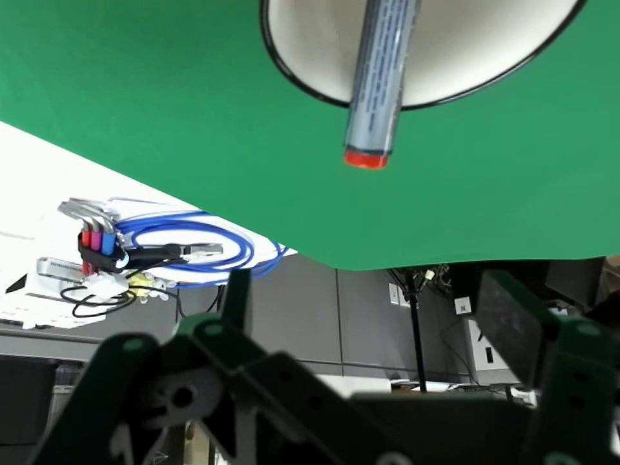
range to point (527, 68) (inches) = 11.8
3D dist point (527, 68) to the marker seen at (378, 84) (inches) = 7.3
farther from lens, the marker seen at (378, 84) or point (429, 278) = point (429, 278)
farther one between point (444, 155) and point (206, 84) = point (444, 155)
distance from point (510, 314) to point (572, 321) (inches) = 0.8
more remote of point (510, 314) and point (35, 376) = point (35, 376)
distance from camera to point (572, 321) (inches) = 5.0
